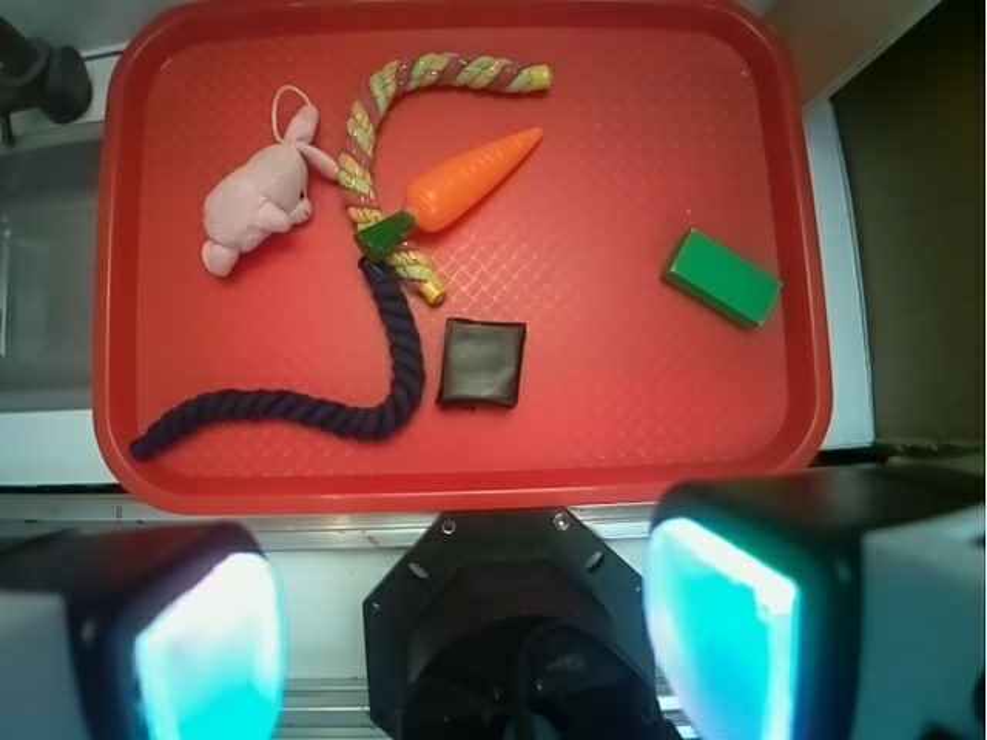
Actual length of the green block at (704, 270), please. Measure in m. Answer in JSON. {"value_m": 0.067}
the green block at (704, 270), width
Measure in m. Answer in JSON. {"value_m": 0.035}
The green block at (704, 270) is how far from the camera? Measure in m. Answer in JSON. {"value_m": 0.299}
